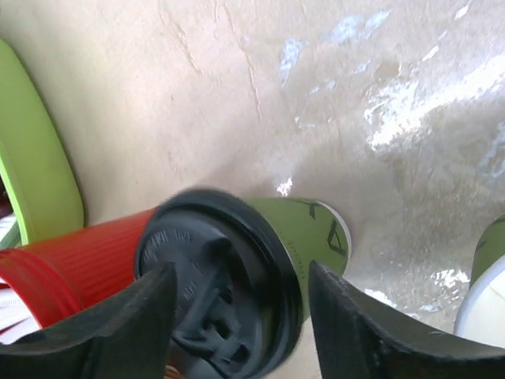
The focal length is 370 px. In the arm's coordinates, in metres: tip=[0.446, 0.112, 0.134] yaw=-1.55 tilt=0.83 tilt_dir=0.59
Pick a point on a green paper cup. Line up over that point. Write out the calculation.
Green paper cup: at (497, 310)
Where the gripper would land: (241, 270)
Gap right in the picture ≈ 0.101 m
Gap up in the picture ≈ -0.043 m
Picture right, in the arm's axes = (cos(yaw), sin(yaw)) = (cos(-1.55), sin(-1.55)) = (0.021, -1.000)
Picture up, in the arm's axes = (-sin(yaw), cos(yaw)) = (1.000, 0.021)
Move = gap right × picture right + gap up × picture up = 0.101 × (0.021, -1.000) + (-0.043) × (1.000, 0.021) = (-0.041, -0.102) m
New position = tip + move = (0.446, 0.112) + (-0.041, -0.102) = (0.405, 0.010) m
Distance to move = √((-0.041)² + (-0.102)²) = 0.110 m
Lined up already (within 0.02 m)? 0.110 ≥ 0.02, so no
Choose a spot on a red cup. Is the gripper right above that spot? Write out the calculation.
Red cup: at (61, 276)
Where the gripper would land: (241, 270)
Gap right in the picture ≈ -0.099 m
Gap up in the picture ≈ -0.016 m
Picture right, in the arm's axes = (cos(yaw), sin(yaw)) = (cos(-1.55), sin(-1.55)) = (0.021, -1.000)
Picture up, in the arm's axes = (-sin(yaw), cos(yaw)) = (1.000, 0.021)
Move = gap right × picture right + gap up × picture up = -0.099 × (0.021, -1.000) + (-0.016) × (1.000, 0.021) = (-0.018, 0.099) m
New position = tip + move = (0.446, 0.112) + (-0.018, 0.099) = (0.428, 0.211) m
Distance to move = √((-0.018)² + 0.099²) = 0.101 m
Lined up (within 0.02 m)? 0.101 ≥ 0.02, so no
